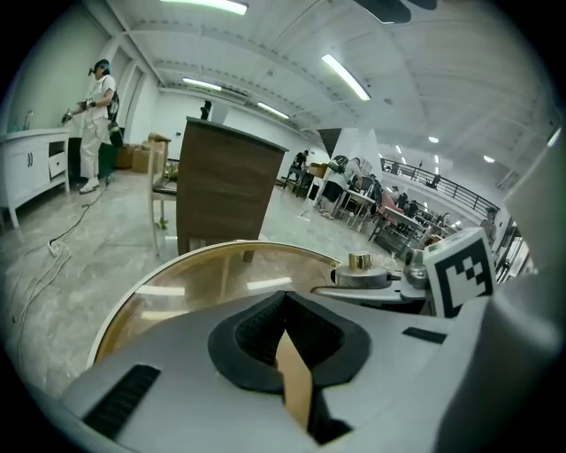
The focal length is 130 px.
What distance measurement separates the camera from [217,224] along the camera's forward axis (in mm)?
649

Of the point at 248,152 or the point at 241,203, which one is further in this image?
the point at 241,203

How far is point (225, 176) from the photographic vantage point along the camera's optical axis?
0.556 m

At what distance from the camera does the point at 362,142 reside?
285.2cm

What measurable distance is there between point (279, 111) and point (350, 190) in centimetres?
345.7

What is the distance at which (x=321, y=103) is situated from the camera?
2.864 meters

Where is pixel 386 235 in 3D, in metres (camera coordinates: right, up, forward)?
(2.242, -0.201, 2.470)

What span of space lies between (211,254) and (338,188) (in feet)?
9.563

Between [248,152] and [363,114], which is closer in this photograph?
[248,152]

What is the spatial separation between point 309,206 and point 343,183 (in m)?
1.028

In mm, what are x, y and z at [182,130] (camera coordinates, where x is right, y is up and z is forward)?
(-3456, 3307, 3353)

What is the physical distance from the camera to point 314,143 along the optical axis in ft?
17.105

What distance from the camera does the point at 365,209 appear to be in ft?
9.812

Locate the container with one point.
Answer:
(359, 262)

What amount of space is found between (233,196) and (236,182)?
0.072m

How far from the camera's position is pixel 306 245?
141.7 centimetres

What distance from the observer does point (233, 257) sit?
0.305m

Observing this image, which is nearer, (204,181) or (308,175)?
(204,181)
